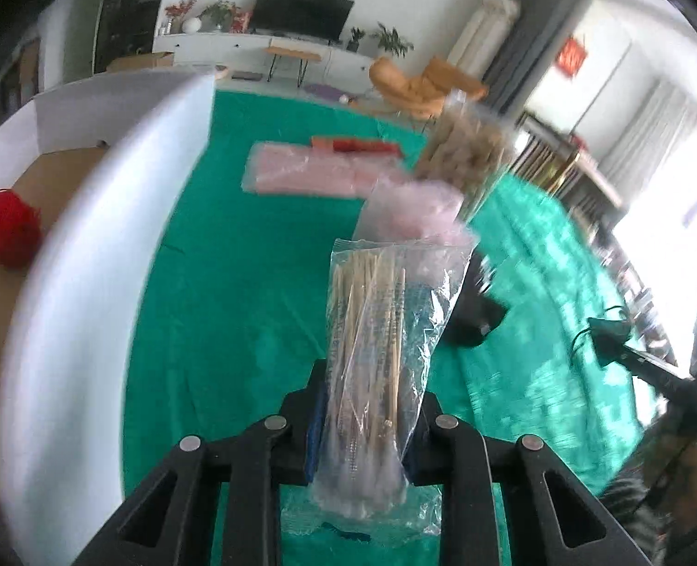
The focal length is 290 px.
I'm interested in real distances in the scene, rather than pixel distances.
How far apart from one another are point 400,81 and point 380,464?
86.68 inches

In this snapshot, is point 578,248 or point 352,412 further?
point 578,248

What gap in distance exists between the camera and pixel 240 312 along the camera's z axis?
184mm

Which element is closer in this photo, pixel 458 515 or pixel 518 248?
pixel 458 515

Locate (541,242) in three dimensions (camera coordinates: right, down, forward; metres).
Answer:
(0.361, -0.081, 0.446)

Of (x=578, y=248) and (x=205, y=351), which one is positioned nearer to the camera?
(x=205, y=351)

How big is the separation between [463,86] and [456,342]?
219.6 centimetres

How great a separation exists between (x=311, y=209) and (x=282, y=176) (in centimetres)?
4.9

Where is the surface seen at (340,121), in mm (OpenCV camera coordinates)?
(-16, -279, 436)

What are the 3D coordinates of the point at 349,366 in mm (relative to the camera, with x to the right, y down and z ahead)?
(0, 27, 90)

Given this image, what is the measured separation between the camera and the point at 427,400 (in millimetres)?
87

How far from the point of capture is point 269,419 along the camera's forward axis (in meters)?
0.074

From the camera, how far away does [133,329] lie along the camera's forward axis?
0.147 meters

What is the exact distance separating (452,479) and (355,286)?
0.070 m

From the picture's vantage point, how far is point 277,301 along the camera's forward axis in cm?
19.9

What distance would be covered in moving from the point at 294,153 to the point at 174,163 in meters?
0.149

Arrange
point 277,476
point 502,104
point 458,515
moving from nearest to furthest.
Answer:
point 458,515
point 277,476
point 502,104

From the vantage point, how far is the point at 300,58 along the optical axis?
6.093 feet

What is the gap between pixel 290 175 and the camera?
275 millimetres

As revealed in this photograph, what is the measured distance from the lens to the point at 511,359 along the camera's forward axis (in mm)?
243

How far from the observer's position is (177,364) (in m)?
0.148

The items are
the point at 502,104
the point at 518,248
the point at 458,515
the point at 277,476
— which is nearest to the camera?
the point at 458,515

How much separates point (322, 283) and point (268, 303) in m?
0.047
